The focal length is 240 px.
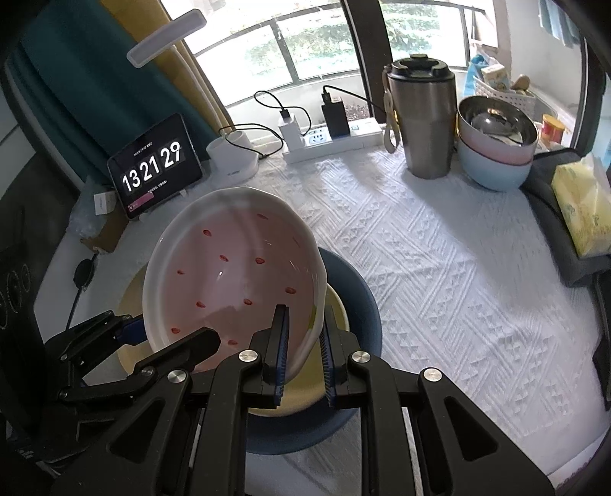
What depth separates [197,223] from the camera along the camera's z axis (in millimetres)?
145

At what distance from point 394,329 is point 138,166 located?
597 millimetres

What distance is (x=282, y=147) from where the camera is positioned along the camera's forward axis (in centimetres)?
42.1

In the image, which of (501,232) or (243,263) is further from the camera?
(501,232)

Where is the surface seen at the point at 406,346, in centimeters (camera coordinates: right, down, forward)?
(9.6, 9.0, 18.9)

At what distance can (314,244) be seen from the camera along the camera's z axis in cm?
10.7

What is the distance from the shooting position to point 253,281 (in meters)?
0.162

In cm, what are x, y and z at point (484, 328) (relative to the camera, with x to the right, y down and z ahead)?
(17.4, 7.6, 16.5)

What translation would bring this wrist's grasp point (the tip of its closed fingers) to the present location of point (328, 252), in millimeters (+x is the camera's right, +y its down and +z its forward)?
(18, -34, 46)

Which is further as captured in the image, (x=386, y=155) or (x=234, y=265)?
(x=386, y=155)

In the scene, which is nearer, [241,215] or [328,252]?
[241,215]

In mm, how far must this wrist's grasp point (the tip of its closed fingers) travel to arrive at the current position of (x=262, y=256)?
53

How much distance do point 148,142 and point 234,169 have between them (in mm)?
237

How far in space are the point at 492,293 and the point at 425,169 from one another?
0.189m

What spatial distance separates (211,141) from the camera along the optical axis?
1.539 feet

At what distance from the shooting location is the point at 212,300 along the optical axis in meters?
0.161

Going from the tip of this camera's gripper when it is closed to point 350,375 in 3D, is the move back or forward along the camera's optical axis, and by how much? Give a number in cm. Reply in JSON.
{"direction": "back", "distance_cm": 5.5}

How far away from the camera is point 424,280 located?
21.8 cm

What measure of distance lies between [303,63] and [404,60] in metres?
1.734

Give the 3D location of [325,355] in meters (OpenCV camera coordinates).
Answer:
(0.009, 0.043, 0.087)

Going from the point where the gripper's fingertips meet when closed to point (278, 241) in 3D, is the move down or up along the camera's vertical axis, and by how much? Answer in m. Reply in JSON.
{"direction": "up", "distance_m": 0.041}

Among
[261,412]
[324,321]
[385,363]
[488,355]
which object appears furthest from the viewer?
[488,355]

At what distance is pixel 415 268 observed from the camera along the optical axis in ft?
0.755

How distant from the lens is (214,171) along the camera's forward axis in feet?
1.587

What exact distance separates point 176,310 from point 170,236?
0.166 feet

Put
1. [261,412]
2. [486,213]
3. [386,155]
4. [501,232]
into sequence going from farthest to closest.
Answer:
1. [386,155]
2. [486,213]
3. [501,232]
4. [261,412]

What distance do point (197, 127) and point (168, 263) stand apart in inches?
16.72
